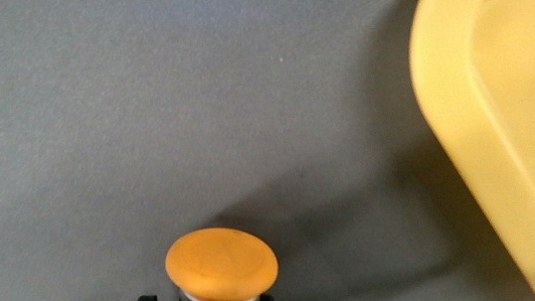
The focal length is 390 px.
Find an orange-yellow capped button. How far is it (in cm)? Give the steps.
Location: (220, 269)
Endpoints: (165, 266), (278, 266)
Span in the image = 278 - 165 = 113 px
Physical span ~ 3.7 cm
Depth = focal length * physical span / span in the image = 390 * 3.7 / 113 = 12.8 cm
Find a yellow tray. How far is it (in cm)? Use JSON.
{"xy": [492, 114], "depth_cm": 10.4}
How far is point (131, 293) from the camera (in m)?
0.173
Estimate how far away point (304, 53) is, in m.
0.133
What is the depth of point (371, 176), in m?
0.145
